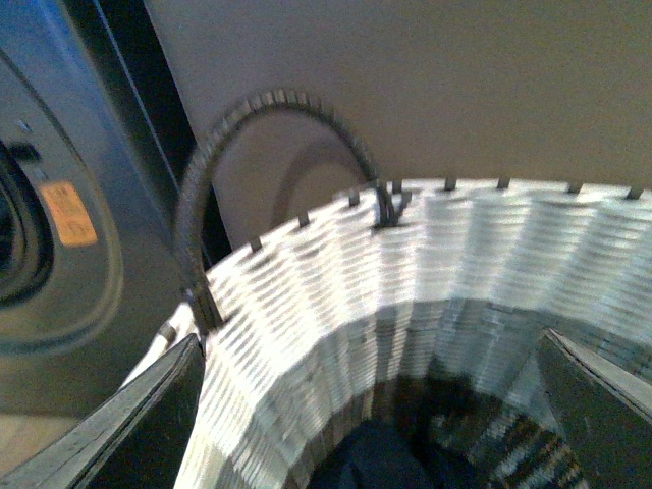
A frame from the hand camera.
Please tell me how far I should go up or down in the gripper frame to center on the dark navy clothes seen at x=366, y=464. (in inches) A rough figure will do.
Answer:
down 12 inches
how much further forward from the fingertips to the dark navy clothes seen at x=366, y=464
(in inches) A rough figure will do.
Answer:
6 inches
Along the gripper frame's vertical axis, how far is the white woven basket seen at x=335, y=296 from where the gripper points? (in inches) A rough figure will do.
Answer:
down 4 inches
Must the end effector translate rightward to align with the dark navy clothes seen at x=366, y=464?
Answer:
yes
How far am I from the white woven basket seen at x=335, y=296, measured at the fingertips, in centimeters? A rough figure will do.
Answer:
20 centimeters
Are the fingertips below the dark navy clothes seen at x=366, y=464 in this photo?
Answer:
no
